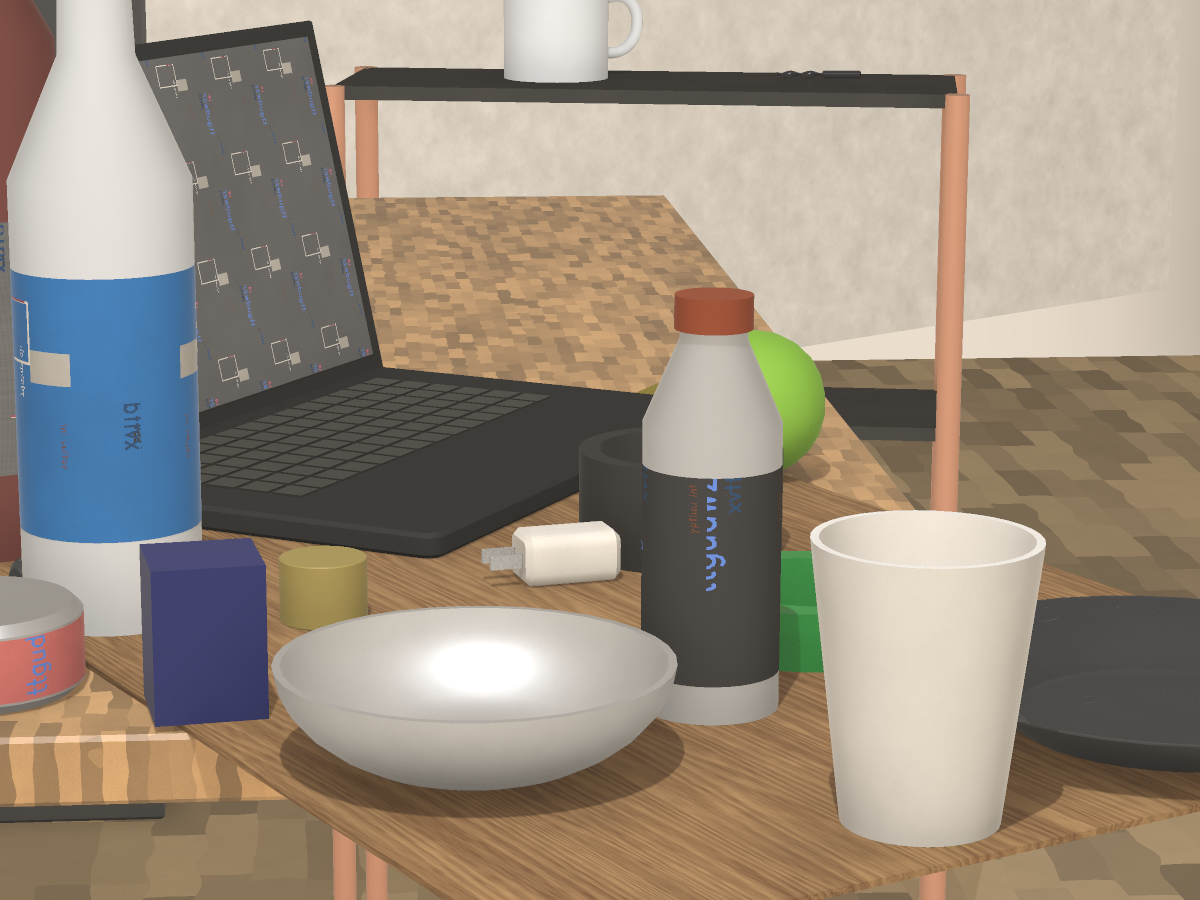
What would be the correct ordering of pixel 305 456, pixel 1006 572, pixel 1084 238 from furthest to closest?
pixel 1084 238 → pixel 305 456 → pixel 1006 572

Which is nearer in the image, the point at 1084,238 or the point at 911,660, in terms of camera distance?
the point at 911,660

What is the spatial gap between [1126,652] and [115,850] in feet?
7.213

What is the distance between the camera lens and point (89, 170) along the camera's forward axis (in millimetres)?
1214

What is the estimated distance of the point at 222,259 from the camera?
5.329ft

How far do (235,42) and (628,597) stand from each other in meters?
0.498

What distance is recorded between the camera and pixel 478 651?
115.5 cm

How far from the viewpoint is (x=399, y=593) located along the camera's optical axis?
1320mm

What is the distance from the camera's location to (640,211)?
2472mm

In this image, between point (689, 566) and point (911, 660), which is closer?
point (911, 660)

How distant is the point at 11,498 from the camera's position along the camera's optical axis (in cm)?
136.5

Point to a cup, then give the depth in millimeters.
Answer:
(924,667), 991 millimeters

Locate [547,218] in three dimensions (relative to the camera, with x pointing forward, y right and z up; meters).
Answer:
(2.432, -0.042, 0.187)

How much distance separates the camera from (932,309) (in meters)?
6.309

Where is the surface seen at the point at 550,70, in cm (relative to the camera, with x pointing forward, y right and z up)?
(261.7, -4.3, 32.9)

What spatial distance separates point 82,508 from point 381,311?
2.577 feet

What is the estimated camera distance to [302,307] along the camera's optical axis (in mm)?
1688

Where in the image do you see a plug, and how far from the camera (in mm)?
(559, 553), 1327 mm

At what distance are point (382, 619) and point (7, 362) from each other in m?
0.293
